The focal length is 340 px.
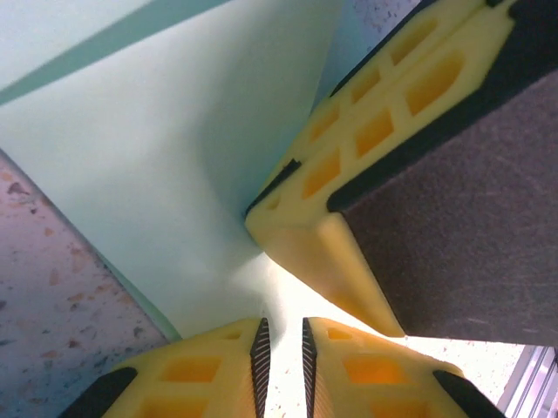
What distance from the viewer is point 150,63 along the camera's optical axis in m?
0.07

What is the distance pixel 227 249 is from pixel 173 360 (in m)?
0.03

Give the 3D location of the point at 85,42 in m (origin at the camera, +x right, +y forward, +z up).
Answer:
(-0.036, 0.063, 0.031)

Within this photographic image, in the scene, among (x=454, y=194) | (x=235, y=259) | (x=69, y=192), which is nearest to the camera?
(x=454, y=194)

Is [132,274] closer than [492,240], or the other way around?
[492,240]

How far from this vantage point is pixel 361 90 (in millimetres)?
72

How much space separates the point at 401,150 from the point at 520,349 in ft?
0.79

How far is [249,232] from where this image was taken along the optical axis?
0.276ft

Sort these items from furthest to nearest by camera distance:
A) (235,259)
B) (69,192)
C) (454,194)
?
(235,259), (69,192), (454,194)

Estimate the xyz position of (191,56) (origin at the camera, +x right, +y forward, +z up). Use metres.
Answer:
(-0.019, 0.075, 0.034)

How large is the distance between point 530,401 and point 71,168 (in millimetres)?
316

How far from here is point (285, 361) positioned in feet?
0.33

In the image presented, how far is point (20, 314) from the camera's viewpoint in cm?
6.2

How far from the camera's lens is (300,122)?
94 mm

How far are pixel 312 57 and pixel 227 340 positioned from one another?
0.08m

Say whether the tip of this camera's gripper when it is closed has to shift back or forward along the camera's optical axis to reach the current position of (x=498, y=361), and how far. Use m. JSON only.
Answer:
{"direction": "forward", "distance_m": 0.104}

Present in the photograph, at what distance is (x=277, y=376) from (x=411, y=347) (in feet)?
0.23

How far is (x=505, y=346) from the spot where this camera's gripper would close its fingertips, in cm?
17.8

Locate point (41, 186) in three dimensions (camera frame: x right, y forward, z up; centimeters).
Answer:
(-4.4, 6.2, 0.4)

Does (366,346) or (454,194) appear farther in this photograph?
(366,346)

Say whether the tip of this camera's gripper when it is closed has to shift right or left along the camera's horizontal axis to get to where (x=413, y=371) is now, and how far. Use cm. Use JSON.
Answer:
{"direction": "right", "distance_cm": 2.3}

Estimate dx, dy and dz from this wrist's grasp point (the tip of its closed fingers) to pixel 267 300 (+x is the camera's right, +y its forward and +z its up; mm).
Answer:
(-5, 2, 8)

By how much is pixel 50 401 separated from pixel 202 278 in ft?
0.12

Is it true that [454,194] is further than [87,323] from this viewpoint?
No

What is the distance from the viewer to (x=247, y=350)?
0.226 ft

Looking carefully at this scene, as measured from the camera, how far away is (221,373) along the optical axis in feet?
0.20

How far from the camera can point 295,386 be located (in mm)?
105
